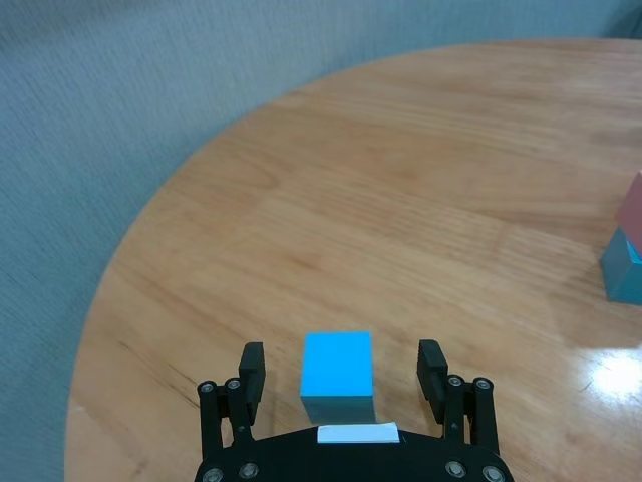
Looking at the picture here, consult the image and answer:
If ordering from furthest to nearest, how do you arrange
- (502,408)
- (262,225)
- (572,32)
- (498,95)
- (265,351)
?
(572,32) > (498,95) > (262,225) > (265,351) > (502,408)

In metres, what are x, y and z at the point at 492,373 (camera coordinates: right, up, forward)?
(0.084, -0.061, 0.187)

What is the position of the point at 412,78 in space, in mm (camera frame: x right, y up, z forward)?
(101, 174, 410)

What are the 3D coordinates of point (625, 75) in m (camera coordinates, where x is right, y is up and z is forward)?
(0.277, 0.151, 0.350)

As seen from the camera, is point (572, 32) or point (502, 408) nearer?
point (502, 408)

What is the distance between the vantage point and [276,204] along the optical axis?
0.986 feet

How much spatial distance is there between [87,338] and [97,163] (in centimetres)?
17.5

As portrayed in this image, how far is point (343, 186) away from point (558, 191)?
148 mm

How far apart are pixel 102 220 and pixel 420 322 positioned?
0.309 metres

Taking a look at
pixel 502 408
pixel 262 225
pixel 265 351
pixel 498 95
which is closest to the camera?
pixel 502 408

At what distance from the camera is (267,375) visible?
204 millimetres

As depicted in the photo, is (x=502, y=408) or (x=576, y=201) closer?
(x=502, y=408)

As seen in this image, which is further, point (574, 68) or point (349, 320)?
point (574, 68)

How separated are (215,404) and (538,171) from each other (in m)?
0.265

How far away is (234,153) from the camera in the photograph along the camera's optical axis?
1.188ft

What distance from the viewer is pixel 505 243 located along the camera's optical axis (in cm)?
24.0

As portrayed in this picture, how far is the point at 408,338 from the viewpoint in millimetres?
205

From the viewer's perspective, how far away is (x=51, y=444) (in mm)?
452

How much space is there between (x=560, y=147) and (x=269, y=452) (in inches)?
12.01

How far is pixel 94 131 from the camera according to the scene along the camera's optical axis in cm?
32.9

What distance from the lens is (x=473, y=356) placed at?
0.635 feet

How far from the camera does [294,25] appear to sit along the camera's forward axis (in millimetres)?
402

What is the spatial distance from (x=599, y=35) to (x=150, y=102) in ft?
3.499
